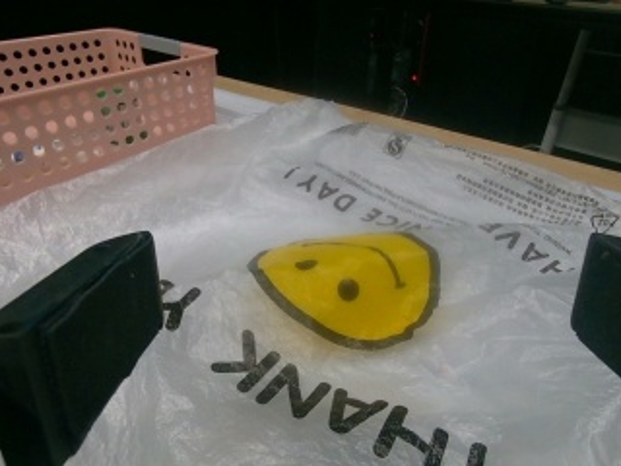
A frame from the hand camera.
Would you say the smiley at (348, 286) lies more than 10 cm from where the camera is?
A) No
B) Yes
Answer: B)
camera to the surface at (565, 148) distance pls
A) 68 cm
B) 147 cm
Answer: B)
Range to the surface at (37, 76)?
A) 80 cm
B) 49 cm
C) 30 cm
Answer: B)
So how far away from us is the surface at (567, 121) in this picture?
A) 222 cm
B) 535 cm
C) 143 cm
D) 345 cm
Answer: C)
